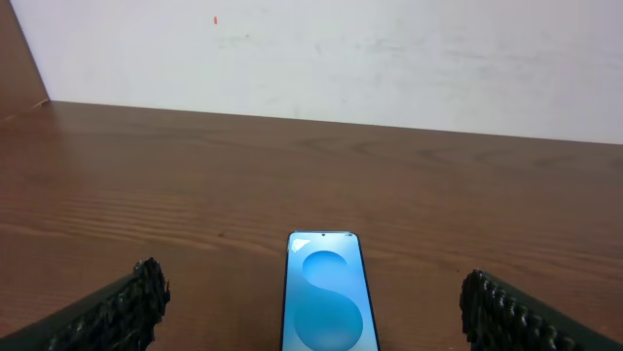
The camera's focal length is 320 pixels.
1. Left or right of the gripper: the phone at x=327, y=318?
right
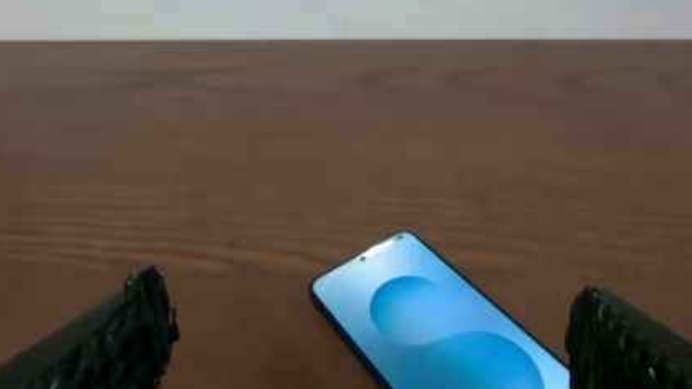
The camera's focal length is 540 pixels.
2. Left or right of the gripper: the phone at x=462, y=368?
right
